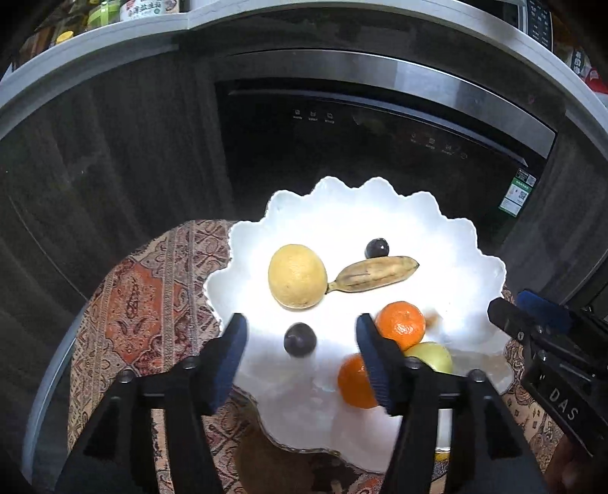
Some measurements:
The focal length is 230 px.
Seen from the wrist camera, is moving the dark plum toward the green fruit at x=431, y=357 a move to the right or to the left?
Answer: Right.
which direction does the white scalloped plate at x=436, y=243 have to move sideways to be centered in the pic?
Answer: Left.
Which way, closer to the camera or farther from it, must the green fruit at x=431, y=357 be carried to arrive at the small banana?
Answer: Farther.
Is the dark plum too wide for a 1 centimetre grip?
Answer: Yes.
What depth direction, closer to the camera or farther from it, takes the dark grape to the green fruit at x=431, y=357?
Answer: Closer.
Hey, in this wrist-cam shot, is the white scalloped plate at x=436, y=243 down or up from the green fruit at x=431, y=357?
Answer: Up.
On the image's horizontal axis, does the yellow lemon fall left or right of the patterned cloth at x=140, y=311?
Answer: Right.
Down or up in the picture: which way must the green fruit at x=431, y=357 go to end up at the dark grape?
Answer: Up.
